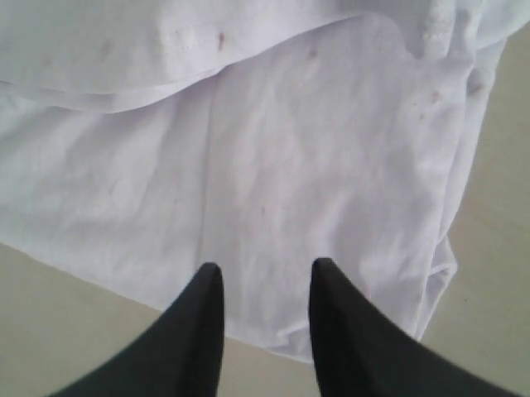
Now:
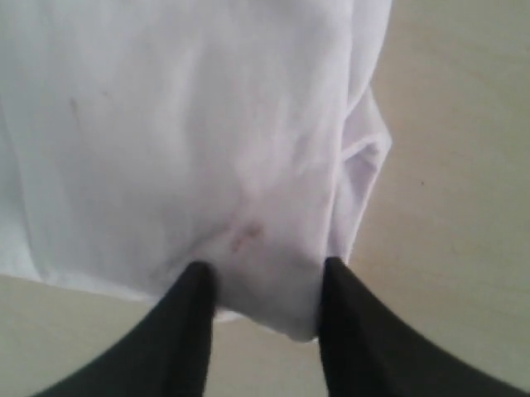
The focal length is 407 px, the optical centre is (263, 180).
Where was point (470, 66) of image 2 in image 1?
[494, 231]
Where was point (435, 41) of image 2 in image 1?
[472, 212]
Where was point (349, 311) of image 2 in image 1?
on the gripper
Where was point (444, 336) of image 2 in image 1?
out of view
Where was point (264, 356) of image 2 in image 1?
out of view
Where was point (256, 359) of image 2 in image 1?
out of view
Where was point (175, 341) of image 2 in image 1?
on the gripper
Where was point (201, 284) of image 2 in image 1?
on the gripper
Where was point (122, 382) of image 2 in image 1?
on the gripper
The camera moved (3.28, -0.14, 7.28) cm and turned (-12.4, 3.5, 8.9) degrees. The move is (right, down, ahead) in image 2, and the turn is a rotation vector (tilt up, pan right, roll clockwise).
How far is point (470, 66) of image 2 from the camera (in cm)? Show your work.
In image 1: (494, 231)
Lens distortion: small
Without the rotation = (494, 231) rotated by (12.4, -3.5, -8.9) degrees = (462, 109)
Parallax in y = 109 - 66 = 43 px
Pixels from centre = 109 - 180 = -71 px
Depth = (focal length * move down - pixels from centre * move ahead) / parallax = (407 * (-0.14) - (-71) * 7.28) / 43 = (-56.98 - (-516.88)) / 43 = 459.9 / 43 = 10.7 cm
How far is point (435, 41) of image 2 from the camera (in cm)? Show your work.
In image 1: (472, 212)
Lens distortion: small
Without the rotation = (472, 212) rotated by (12.4, -3.5, -8.9) degrees = (440, 94)
Parallax in y = 94 - 41 = 53 px
Pixels from centre = 94 - 180 = -86 px
Depth = (focal length * move down - pixels from centre * move ahead) / parallax = (407 * (-0.14) - (-86) * 7.28) / 53 = (-56.98 - (-626.08)) / 53 = 569.1 / 53 = 10.7 cm
